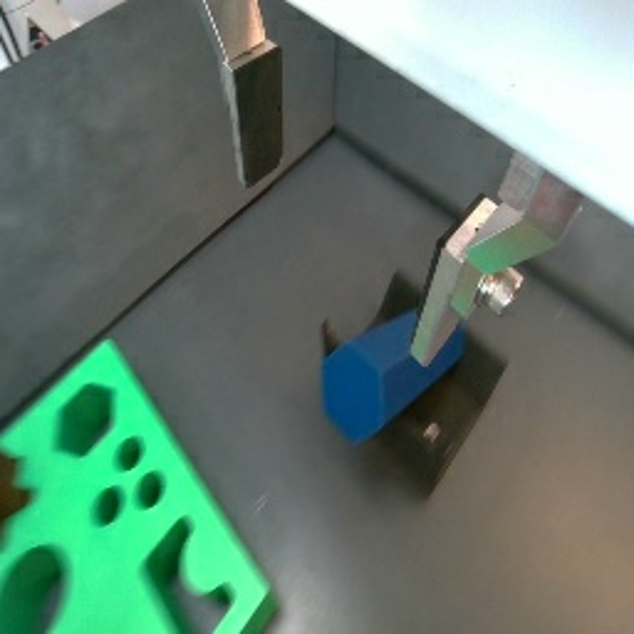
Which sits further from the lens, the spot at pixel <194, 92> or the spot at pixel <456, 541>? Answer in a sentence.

The spot at pixel <194, 92> is more distant.

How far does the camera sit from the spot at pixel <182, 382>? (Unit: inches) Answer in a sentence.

That's 15.4in.

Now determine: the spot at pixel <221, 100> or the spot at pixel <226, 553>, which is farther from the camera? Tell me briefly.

The spot at pixel <221, 100>.

